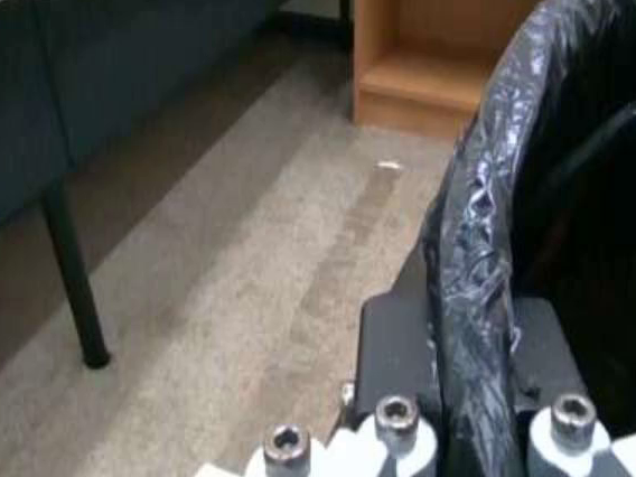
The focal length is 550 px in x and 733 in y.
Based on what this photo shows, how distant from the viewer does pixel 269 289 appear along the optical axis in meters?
0.78

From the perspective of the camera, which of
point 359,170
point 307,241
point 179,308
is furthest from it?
point 359,170

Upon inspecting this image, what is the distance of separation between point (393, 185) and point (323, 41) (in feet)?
1.99

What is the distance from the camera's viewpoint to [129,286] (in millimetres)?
790

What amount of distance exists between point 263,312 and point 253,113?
51.1 centimetres

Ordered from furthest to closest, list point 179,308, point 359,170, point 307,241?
point 359,170 > point 307,241 > point 179,308

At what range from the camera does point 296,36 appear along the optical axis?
1.51 m

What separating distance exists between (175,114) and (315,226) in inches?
16.88

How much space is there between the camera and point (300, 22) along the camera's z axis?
150.1cm

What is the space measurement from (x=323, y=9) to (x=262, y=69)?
0.833ft

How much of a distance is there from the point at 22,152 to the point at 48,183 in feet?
0.14

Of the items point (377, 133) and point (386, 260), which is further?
point (377, 133)

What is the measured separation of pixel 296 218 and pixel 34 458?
0.44 meters

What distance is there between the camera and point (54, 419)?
631 millimetres

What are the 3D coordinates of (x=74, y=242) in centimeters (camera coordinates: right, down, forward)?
(-26.1, 0.5, 63.5)

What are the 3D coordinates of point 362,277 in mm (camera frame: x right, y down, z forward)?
(65, 42, 791)

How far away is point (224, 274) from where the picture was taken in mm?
801

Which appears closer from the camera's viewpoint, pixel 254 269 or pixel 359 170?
pixel 254 269

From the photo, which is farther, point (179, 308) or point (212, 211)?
point (212, 211)

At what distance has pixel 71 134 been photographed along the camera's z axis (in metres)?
0.58

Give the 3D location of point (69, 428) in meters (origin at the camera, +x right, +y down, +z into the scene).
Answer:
(-0.266, 0.156, 0.623)

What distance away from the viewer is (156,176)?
99.2 centimetres

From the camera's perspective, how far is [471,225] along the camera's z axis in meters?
0.11
